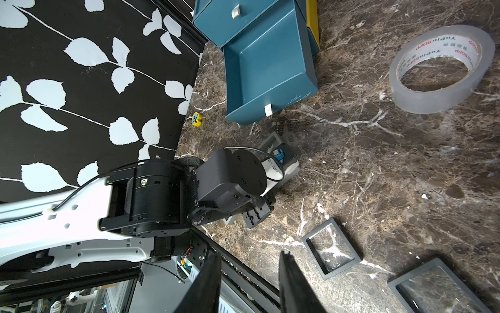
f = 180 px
Which side of the fingers is the drawer at (214, 21) on, and how far over? Measure in inches.
Answer:
left 2.8 in
Quick one: is the tape roll leftward of the tool tip? Reply YES or NO.
Answer:
NO
How far must I push the gripper forward so the fingertips line up with the drawer at (214, 21)? Measure in inches.
Answer:
approximately 14.5 in
How far should I advance the hand so its fingertips are level with the tape roll? Measure in inches.
Answer:
approximately 9.4 in
Looking at this wrist-camera photo, should the end effector go up or down to be pointed right at the drawer at (214, 21)?
Answer:
up
